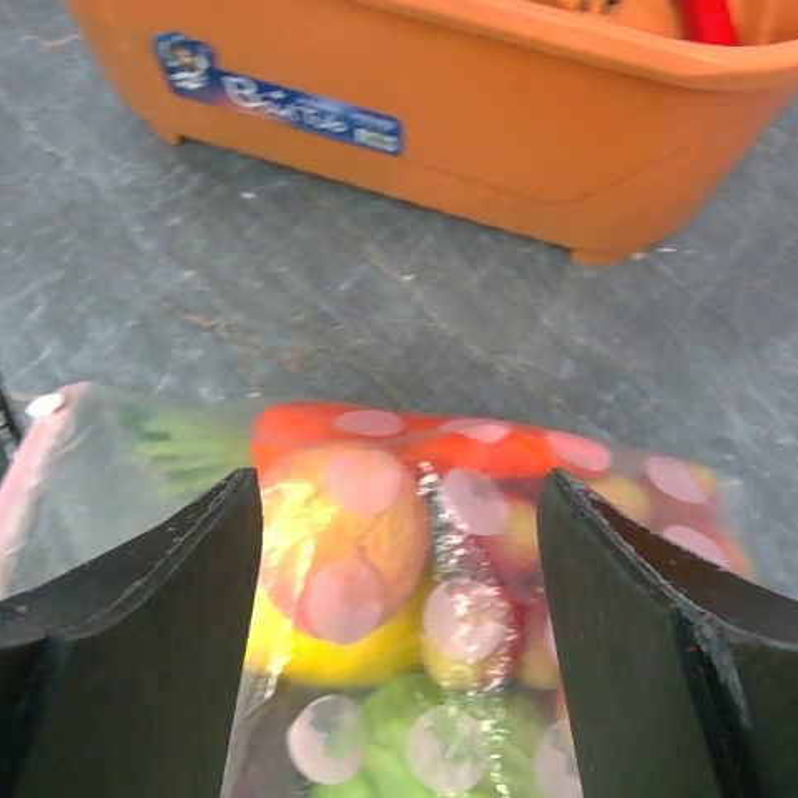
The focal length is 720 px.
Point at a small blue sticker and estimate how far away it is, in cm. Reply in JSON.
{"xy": [226, 90], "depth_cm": 33.7}
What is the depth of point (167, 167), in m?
0.413
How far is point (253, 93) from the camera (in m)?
0.332
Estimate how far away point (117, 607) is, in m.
0.079
